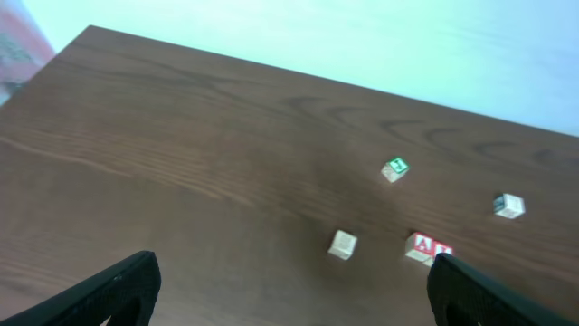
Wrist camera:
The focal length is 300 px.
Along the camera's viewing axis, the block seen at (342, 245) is 43.4 cm out.
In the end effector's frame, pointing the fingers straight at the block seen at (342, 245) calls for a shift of 7.5 cm right and 22.8 cm down.
